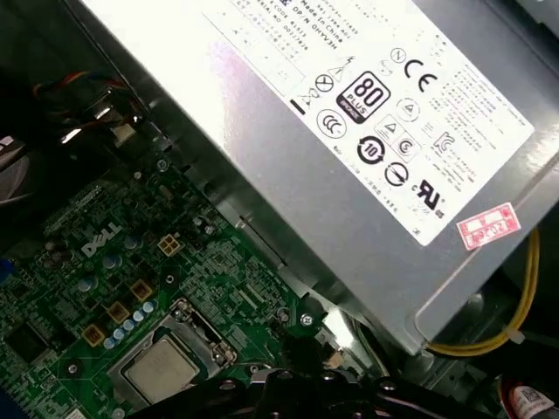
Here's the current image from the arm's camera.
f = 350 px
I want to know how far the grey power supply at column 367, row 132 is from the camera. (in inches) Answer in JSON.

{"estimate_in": 3.2}

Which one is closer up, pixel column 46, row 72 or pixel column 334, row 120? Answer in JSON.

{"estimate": "pixel column 334, row 120"}

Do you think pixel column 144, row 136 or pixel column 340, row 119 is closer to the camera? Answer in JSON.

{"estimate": "pixel column 340, row 119"}

